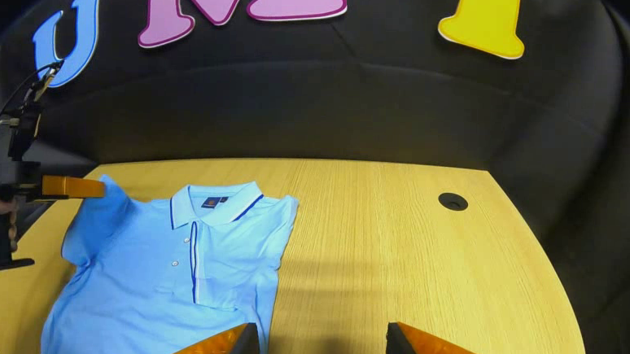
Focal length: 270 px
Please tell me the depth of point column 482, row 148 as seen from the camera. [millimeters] approximately 464mm
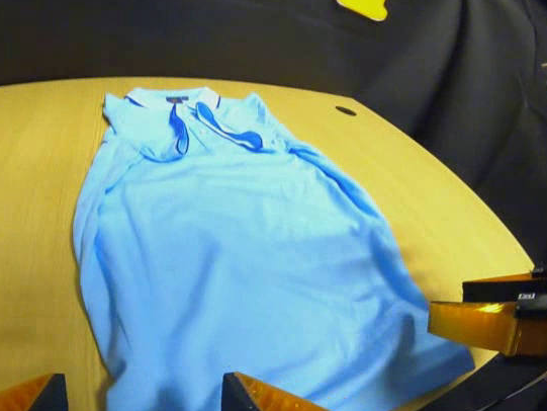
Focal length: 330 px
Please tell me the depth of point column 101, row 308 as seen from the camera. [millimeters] approximately 184mm
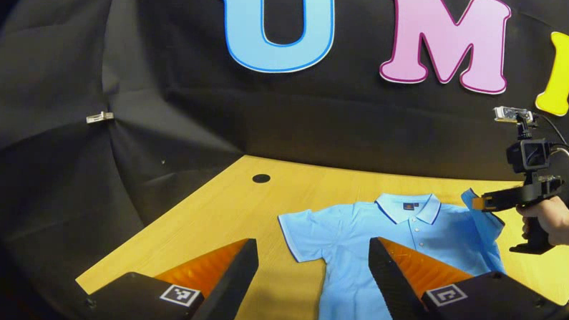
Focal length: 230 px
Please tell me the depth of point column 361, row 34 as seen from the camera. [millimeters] approximately 421mm
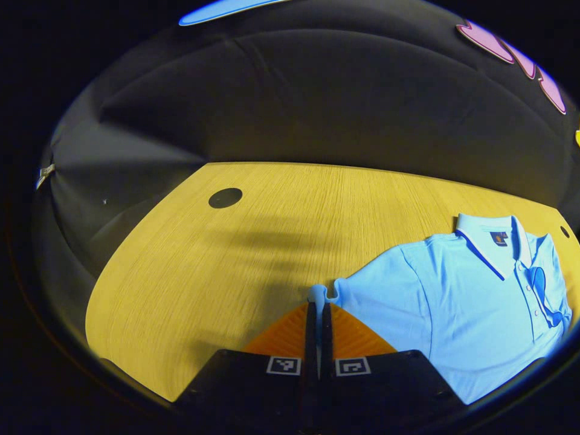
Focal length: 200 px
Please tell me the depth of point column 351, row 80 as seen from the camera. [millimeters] approximately 172mm
